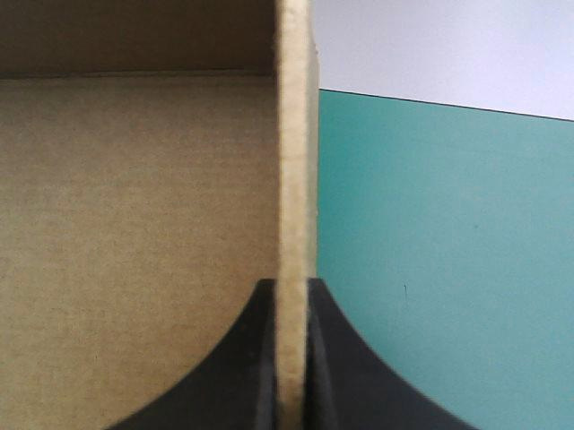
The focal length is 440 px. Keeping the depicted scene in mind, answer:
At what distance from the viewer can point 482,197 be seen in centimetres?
43.1

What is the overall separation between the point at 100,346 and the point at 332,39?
1.682 feet

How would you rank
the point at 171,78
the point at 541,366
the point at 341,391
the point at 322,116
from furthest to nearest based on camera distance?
1. the point at 322,116
2. the point at 541,366
3. the point at 171,78
4. the point at 341,391

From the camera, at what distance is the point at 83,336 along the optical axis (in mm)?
186

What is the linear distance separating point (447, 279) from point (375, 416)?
1.200ft

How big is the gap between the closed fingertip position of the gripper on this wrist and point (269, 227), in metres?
0.064

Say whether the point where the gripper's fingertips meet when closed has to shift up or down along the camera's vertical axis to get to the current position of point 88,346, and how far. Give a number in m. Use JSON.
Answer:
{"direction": "down", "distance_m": 0.031}

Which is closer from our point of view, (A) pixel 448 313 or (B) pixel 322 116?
(A) pixel 448 313

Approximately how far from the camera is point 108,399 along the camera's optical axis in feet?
0.606

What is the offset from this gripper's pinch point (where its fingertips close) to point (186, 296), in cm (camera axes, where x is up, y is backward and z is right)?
(-1.0, -6.1, -4.2)

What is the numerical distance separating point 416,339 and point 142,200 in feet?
0.948

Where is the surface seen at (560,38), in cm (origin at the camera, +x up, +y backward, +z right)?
(17.8, -50.7, 31.1)

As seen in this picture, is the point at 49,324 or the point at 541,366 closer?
the point at 49,324

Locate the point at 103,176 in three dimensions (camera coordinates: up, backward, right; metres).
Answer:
(0.007, -0.184, -0.075)

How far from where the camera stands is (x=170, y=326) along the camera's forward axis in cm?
18.4

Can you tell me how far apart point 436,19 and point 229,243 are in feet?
1.654

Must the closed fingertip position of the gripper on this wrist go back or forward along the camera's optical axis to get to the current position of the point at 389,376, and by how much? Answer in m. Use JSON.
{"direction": "back", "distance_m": 0.047}

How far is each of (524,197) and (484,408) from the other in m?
0.192

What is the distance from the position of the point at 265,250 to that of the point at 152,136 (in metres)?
0.066

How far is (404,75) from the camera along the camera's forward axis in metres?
0.537

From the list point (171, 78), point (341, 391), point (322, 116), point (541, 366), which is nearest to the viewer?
point (341, 391)

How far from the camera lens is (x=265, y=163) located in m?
0.183

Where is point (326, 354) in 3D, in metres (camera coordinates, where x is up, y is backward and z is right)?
(-0.029, -0.082, 0.007)

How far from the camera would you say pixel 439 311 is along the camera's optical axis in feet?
1.273

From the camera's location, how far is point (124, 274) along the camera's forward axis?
184 millimetres

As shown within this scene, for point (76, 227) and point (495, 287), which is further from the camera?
point (495, 287)

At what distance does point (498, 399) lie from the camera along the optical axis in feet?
1.132
